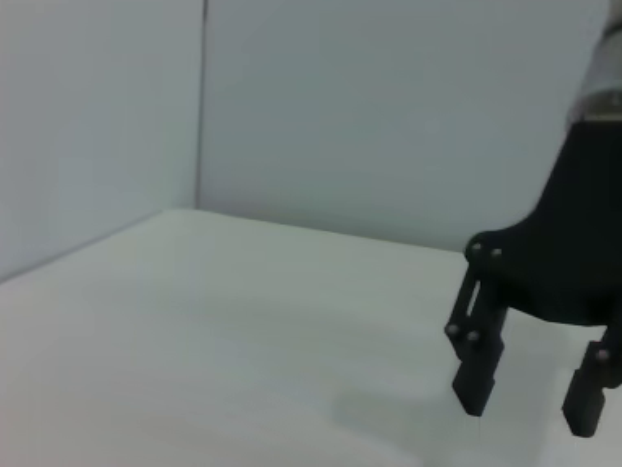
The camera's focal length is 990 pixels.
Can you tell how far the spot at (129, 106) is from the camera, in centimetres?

83.9 cm.

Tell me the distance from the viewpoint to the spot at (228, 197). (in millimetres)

981 mm.

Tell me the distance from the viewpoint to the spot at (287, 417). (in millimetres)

544 mm.

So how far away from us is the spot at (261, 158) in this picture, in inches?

37.9 in.

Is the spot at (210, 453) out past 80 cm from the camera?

No.

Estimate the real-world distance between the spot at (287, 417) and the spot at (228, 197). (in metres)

0.464 m.

